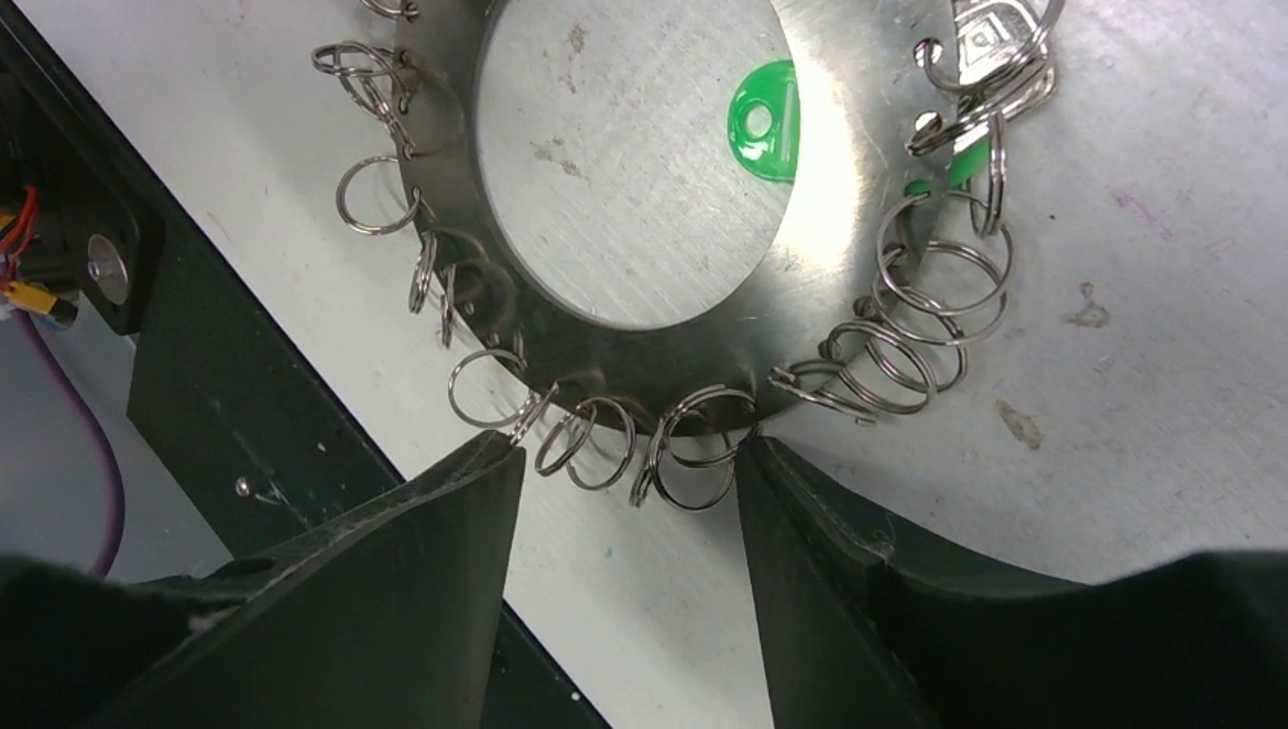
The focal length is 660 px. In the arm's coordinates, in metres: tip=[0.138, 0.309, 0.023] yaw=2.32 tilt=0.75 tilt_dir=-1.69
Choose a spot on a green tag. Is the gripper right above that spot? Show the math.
Green tag: pixel (766, 99)
Going straight down, the gripper lands at: (657, 421)
Error right in the picture ≈ 0.023 m
Error up in the picture ≈ 0.073 m
Picture right, in the arm's axes = (cos(yaw), sin(yaw)) = (cos(2.32), sin(2.32)) = (-0.681, 0.732)
Picture up, in the arm's axes = (-sin(yaw), cos(yaw)) = (-0.732, -0.681)
Move = error right × picture right + error up × picture up = 0.023 × (-0.681, 0.732) + 0.073 × (-0.732, -0.681) = (-0.069, -0.033) m
Goal = tip + move = (0.138, 0.309) + (-0.069, -0.033) = (0.069, 0.276) m
Distance to move = √((-0.069)² + (-0.033)²) = 0.076 m
Lined up (within 0.02 m)? 0.076 ≥ 0.02, so no
